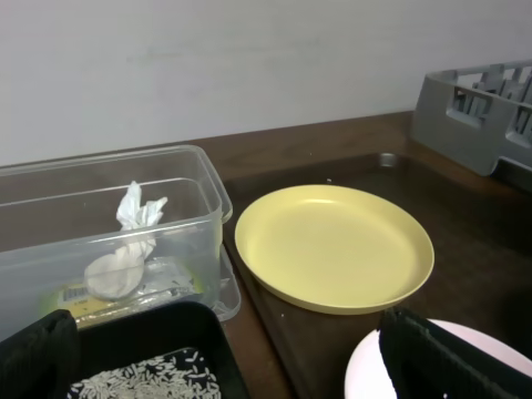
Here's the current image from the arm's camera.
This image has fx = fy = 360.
<question>How far to go forward till I'm level with the yellow plate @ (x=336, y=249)? Reply in plain English.</question>
<answer>22.9 cm more.</answer>
<question>How far do I shift left or right to line up with the yellow plate? Reply in plain English.</question>
<answer>Just about 10.9 cm right.</answer>
<question>Would the gripper have to move left or right to meet the brown tray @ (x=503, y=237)? Reply in plain English.</question>
<answer>I'd say right.</answer>
